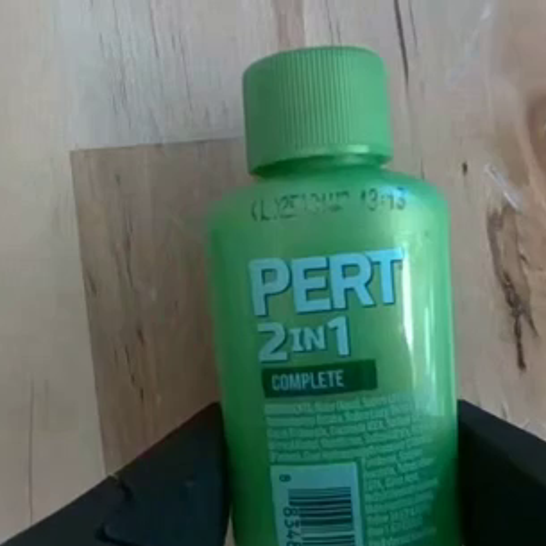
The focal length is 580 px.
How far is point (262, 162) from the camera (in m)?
0.08
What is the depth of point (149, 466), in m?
0.08
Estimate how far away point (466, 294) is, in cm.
10.7
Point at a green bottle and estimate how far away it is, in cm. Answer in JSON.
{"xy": [328, 235], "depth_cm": 7.8}
